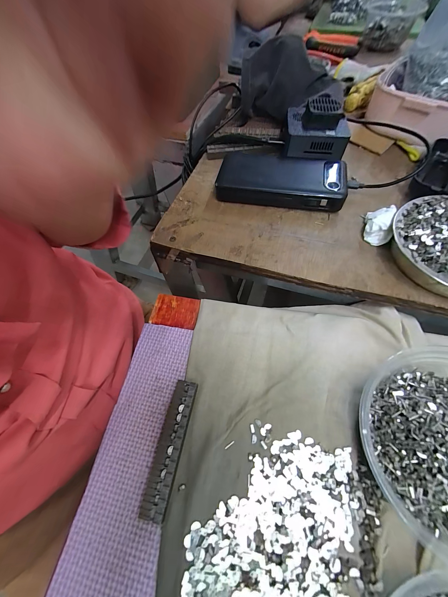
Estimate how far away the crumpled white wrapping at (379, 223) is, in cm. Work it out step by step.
Endpoints: (379, 209), (379, 246)
Real size ≈ 4.1 cm
Size in pixels = 246 - 209 = 37 px
Focal length ≈ 230 px
Depth = focal length × real size / size in pixels = 230 × 4.1 / 37 = 25.5 cm
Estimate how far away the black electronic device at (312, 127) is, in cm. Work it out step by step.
Endpoints: (325, 92), (325, 161)
Real size ≈ 8.8 cm
Size in pixels = 161 - 92 = 69 px
Depth = focal length × real size / size in pixels = 230 × 8.8 / 69 = 29.3 cm
